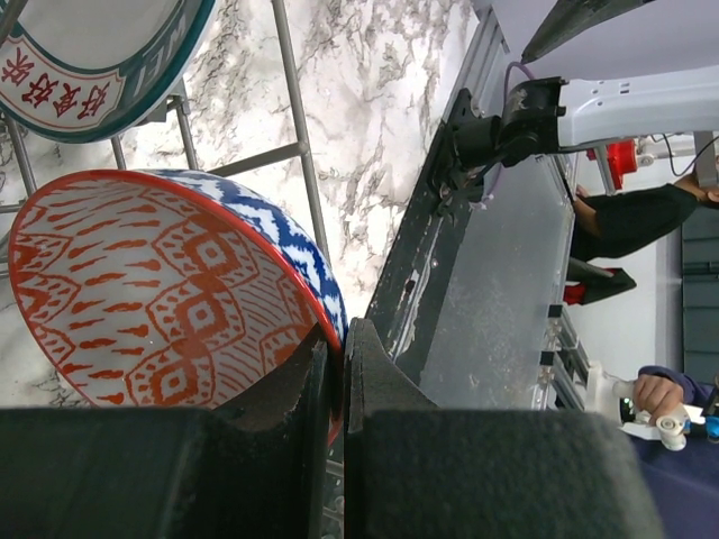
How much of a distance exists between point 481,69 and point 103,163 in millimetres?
620

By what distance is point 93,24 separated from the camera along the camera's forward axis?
154mm

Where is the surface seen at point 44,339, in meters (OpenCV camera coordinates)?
(-0.120, 0.024, 0.163)

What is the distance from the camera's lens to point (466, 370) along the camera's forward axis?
623 millimetres

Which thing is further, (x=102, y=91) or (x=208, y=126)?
(x=208, y=126)

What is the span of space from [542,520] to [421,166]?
55.2 cm

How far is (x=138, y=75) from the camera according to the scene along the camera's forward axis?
142 millimetres

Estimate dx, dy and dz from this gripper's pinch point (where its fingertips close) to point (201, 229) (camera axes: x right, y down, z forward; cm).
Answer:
(-4.9, -3.4, 0.3)

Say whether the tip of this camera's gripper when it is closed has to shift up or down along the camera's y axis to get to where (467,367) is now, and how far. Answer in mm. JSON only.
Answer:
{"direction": "down", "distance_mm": 113}

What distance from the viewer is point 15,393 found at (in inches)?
8.94

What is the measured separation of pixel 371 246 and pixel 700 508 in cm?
90.2

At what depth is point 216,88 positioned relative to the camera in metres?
0.33

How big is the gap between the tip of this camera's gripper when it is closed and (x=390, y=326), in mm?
344

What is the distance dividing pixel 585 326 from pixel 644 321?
286 mm

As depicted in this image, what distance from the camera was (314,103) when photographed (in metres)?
0.41

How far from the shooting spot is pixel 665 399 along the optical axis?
899 millimetres

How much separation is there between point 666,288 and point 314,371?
2757 millimetres

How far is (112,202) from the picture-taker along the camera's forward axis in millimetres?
140

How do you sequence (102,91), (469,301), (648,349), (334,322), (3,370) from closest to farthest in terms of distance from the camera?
(334,322)
(102,91)
(3,370)
(469,301)
(648,349)

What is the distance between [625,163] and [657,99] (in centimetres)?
112.5

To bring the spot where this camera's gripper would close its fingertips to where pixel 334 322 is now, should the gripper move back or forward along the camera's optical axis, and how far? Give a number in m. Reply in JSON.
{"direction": "back", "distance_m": 0.030}

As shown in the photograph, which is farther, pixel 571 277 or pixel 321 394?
pixel 571 277

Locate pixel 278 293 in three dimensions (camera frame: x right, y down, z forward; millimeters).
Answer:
(-31, 7, 160)

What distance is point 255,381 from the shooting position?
0.569ft

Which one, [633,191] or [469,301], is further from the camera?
[633,191]

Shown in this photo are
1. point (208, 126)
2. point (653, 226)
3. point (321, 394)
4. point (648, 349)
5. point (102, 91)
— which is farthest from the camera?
point (648, 349)

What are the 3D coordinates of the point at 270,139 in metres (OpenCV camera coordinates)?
(-0.078, -0.113, 0.367)
